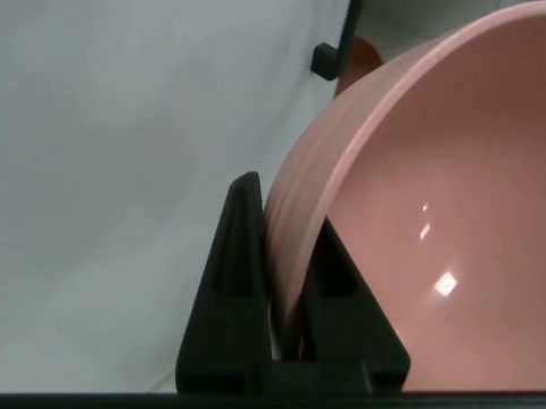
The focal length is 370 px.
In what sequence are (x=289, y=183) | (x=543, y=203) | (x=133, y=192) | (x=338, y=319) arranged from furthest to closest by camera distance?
(x=133, y=192), (x=543, y=203), (x=289, y=183), (x=338, y=319)

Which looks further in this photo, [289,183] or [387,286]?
[387,286]

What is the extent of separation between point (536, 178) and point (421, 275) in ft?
0.20

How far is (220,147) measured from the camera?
251 mm

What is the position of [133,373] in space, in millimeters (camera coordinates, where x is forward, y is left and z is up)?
(385, 148, -180)

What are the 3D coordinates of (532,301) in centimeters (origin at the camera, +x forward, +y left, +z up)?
(16.9, -11.1, -4.2)

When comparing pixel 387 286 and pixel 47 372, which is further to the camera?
pixel 47 372

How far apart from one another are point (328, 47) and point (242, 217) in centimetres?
20.6

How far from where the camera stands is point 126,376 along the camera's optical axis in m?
0.38

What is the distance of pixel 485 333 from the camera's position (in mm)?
172

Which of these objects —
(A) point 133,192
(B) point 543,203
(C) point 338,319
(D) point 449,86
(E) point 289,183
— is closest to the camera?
(C) point 338,319

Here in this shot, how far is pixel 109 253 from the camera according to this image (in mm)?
232

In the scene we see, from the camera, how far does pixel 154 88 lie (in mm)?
179

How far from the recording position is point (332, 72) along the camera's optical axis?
0.27 m

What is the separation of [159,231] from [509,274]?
0.665 ft

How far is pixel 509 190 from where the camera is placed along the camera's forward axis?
16.6cm

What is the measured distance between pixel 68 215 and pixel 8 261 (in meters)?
0.04

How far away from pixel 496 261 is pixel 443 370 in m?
0.05

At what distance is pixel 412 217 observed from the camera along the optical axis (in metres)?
0.17

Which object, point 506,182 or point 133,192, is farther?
point 133,192

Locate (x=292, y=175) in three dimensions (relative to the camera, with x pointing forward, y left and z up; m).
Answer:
(0.100, -0.005, 0.008)

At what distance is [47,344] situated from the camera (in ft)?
0.80

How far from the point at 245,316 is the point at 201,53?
0.16 m
